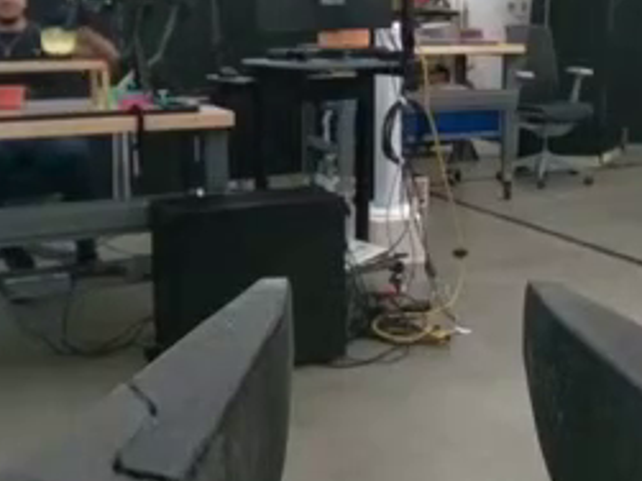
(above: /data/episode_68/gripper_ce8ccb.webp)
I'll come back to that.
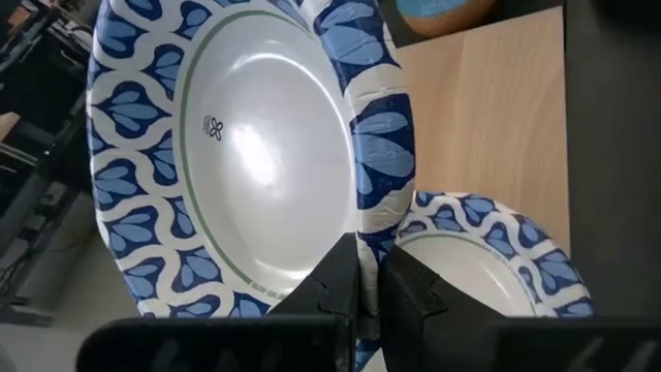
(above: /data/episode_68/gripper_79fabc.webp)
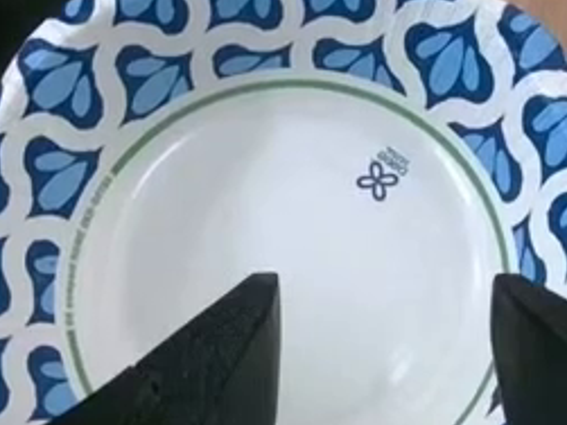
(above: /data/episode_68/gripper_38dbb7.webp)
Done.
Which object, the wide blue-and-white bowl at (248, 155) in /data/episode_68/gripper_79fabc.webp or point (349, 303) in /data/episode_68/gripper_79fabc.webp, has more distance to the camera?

the wide blue-and-white bowl at (248, 155) in /data/episode_68/gripper_79fabc.webp

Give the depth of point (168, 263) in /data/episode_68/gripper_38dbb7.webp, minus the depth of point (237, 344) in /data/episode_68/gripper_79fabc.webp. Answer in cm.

19 centimeters

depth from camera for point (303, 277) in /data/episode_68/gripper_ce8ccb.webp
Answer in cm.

263 centimeters

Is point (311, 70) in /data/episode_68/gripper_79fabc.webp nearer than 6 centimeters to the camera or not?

no

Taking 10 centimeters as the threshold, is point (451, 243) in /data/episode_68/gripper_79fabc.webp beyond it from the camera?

yes

